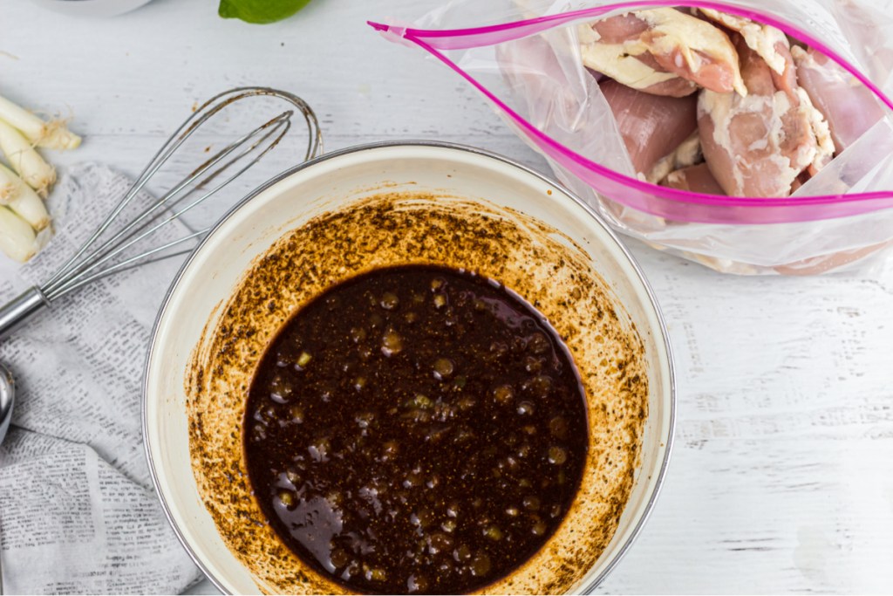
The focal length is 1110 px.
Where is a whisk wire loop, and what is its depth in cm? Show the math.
Pixel: (173, 201)
Edges: (45, 294), (290, 113)
Apparent size = √((290 − 45)² + (294 − 113)²) = 305 px
Real size ≈ 13.0 cm
Depth = focal length × real size / apparent size = 1110 × 13.0 / 305 = 47.3 cm
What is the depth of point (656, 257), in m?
0.47
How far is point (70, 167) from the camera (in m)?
0.48
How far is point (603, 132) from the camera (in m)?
0.44
